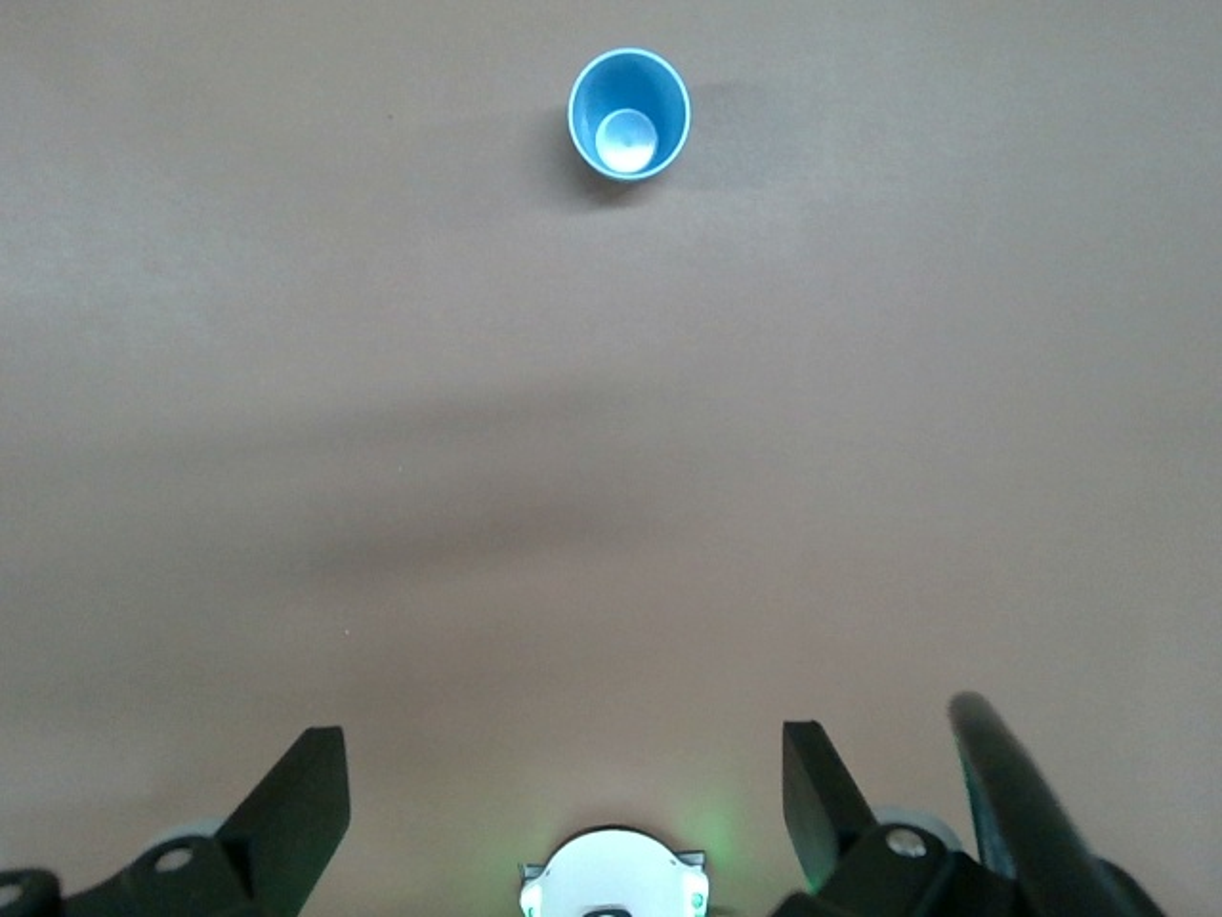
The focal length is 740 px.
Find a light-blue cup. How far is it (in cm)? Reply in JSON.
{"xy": [631, 106], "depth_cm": 55.4}
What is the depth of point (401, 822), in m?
0.73
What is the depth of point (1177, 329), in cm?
59.5
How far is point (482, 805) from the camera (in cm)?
72.4
